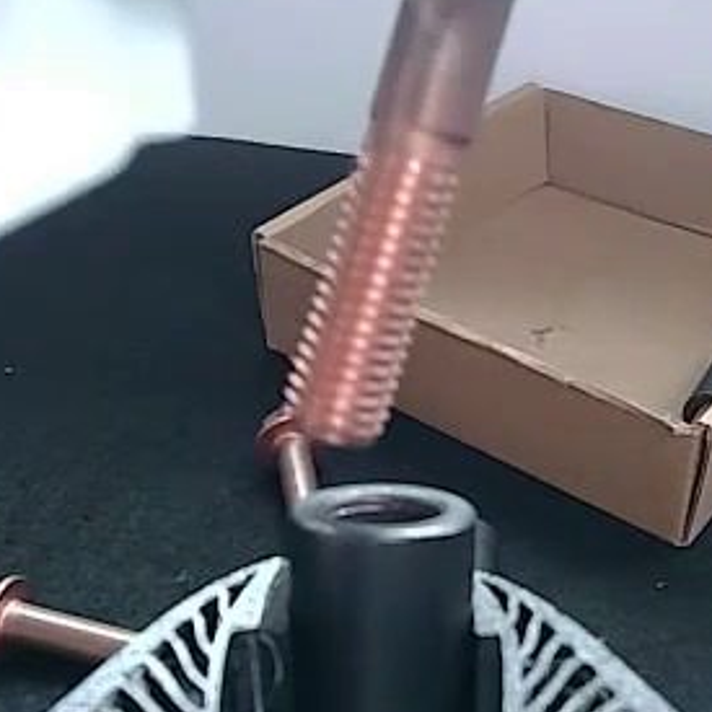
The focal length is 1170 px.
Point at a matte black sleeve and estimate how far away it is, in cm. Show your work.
Position in the image: (379, 682)
Endpoints: (288, 678), (474, 681)
Size in the image = √((474 - 288)² + (681 - 678)²) = 186 px
Actual size ≈ 2.0 cm
Distance = focal length × actual size / size in the image = 1170 × 2.0 / 186 = 12.6 cm
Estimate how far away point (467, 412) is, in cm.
32.6
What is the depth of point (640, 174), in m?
0.434
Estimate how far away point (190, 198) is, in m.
0.467
